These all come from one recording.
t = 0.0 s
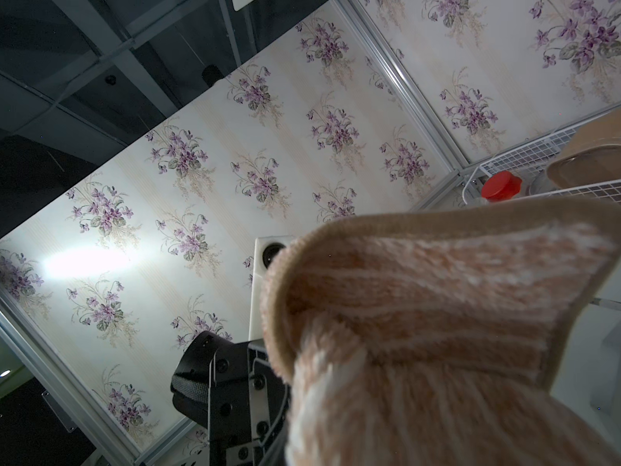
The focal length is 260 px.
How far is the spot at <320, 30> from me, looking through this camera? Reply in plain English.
About 650mm.
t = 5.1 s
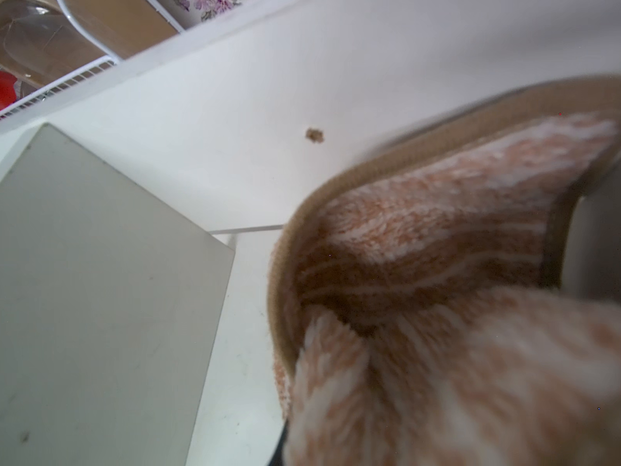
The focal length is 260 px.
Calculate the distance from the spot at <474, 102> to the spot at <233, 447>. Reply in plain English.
169mm
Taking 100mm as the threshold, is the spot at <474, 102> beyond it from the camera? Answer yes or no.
no
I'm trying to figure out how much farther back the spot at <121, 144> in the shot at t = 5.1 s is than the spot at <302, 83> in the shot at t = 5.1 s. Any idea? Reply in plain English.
29mm more distance.
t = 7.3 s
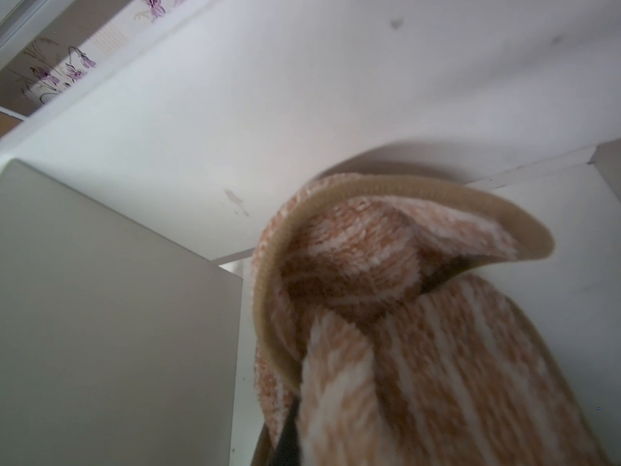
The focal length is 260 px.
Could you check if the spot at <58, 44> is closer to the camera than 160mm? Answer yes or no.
no
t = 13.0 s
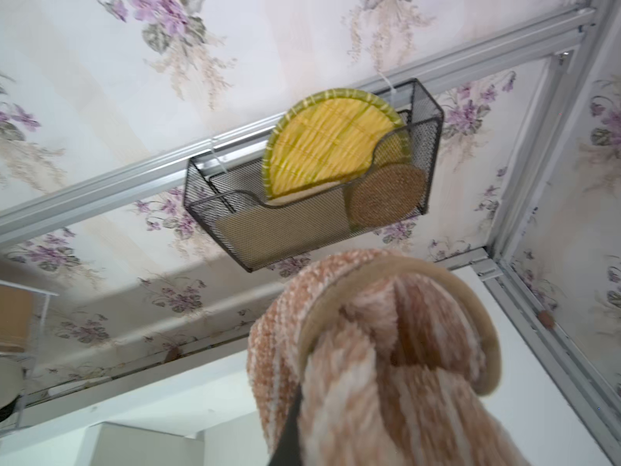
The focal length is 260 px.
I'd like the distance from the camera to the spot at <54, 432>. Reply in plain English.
Looks like 166mm.
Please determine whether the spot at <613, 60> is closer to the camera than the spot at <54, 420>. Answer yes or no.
no
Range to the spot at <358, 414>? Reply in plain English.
It's 56mm away.
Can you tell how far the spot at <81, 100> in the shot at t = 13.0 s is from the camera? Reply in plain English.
Estimated at 289mm.
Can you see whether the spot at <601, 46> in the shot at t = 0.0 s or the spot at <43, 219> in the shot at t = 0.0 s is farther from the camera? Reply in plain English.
I'd go with the spot at <43, 219> in the shot at t = 0.0 s.
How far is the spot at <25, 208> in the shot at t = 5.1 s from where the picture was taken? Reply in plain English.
Roughly 93mm.
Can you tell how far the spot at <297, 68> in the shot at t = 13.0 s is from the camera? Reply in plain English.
That's 299mm.
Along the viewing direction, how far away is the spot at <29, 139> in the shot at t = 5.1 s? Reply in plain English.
That's 96mm.
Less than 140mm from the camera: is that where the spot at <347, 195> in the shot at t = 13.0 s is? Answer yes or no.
no
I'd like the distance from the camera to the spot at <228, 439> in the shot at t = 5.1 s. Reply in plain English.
Close to 134mm.
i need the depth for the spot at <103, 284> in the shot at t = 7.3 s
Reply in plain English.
95mm or so.
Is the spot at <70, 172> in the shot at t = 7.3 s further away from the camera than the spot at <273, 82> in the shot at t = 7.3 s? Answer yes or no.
yes
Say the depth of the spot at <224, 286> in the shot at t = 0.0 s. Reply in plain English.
Depth: 623mm.
